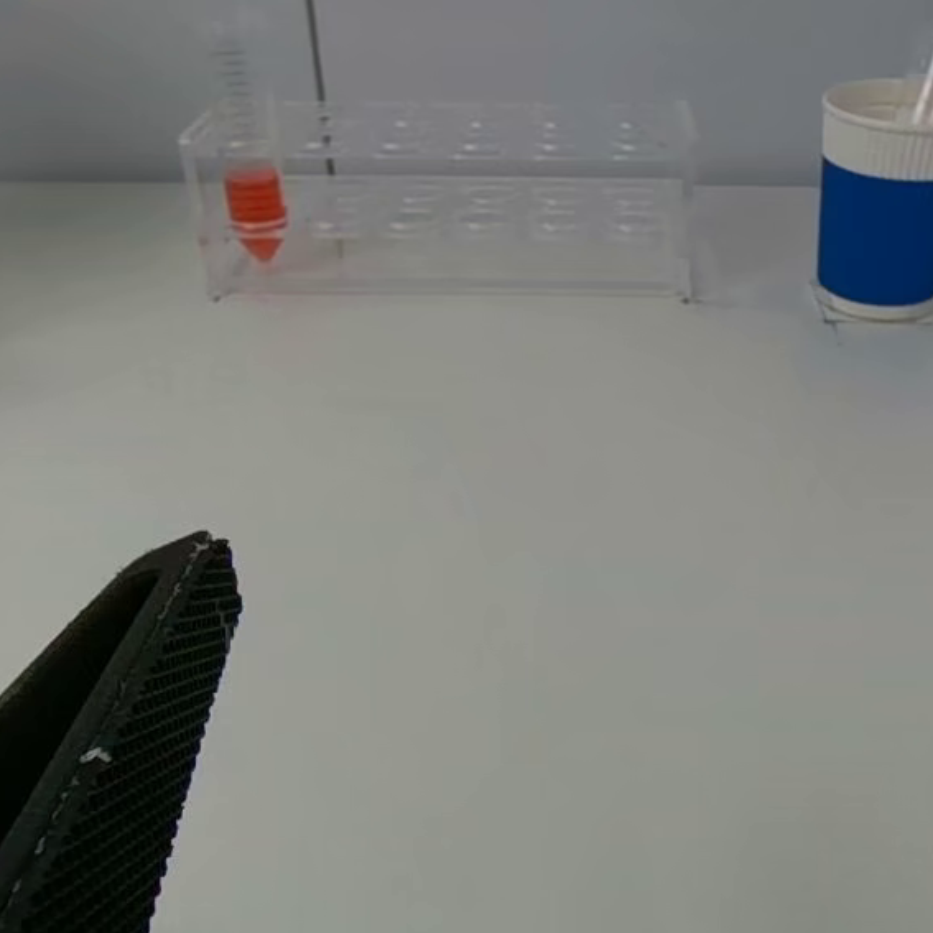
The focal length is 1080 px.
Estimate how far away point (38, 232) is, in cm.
59.5
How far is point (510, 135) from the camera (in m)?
0.65
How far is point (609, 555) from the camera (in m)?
0.36
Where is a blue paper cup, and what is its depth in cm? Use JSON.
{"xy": [902, 170], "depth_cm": 45.2}
